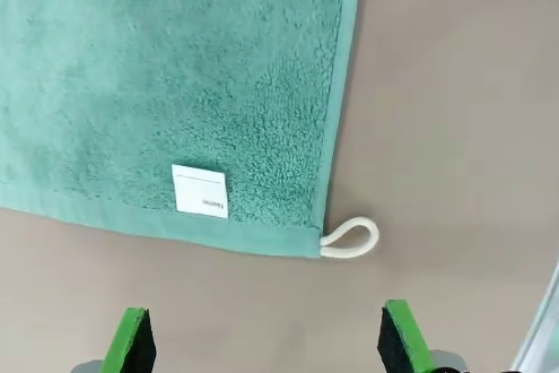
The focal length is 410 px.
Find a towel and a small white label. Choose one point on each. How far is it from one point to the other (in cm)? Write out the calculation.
Towel: at (95, 58), depth ≈ 21.5 cm
Small white label: at (201, 193), depth ≈ 23.0 cm
Gap across the image ≈ 10.1 cm
Depth gap = 23.0 - 21.5 = 1.5 cm
Total distance = √(gap across the image² + depth gap²) = √(10.1² + 1.5²) = 10.2 cm
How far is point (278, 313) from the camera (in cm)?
24.8
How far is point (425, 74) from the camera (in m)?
0.193
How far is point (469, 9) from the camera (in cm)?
17.8
